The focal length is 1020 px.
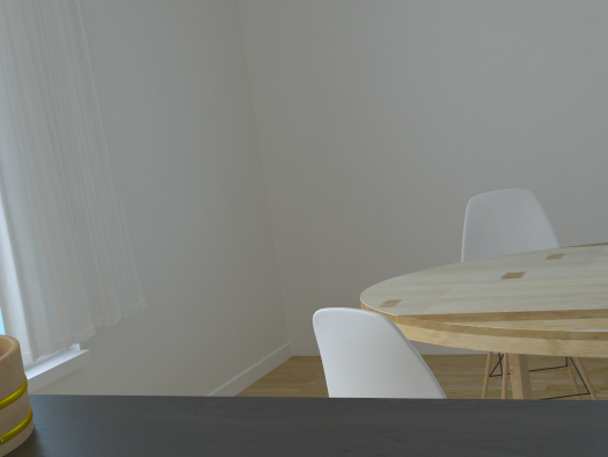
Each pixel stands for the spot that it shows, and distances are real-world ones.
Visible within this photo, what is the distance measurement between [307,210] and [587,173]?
1424 mm

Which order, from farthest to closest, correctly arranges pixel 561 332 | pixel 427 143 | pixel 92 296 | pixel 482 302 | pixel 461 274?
1. pixel 427 143
2. pixel 92 296
3. pixel 461 274
4. pixel 482 302
5. pixel 561 332

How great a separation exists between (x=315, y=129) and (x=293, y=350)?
1204 millimetres

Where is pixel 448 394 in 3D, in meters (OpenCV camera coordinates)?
(0.63, 0.72, 4.53)

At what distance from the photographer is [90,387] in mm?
4004

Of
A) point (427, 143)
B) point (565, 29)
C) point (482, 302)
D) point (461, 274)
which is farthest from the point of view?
point (427, 143)

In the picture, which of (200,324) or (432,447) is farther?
(200,324)

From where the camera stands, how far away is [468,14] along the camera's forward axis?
479 centimetres

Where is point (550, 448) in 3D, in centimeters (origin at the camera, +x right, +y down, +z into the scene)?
(30, 26, 126)

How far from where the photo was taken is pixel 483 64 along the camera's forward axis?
4.81 metres

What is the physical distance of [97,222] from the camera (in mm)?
3936

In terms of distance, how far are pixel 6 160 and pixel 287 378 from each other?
209 cm

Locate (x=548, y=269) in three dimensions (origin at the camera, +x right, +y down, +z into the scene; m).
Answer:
(0.78, 0.13, 3.32)

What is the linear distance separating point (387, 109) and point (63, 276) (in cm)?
200

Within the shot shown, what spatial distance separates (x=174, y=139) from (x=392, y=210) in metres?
1.18

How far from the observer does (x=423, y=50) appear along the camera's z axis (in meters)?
4.91

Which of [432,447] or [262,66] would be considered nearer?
[432,447]

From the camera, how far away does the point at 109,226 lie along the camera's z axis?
4.05m

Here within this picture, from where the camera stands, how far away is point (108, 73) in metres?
4.24

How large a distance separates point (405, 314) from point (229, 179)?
2.25 metres

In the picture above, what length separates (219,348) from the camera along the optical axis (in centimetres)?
488

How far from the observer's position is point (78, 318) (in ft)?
12.3

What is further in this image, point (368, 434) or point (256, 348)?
point (256, 348)
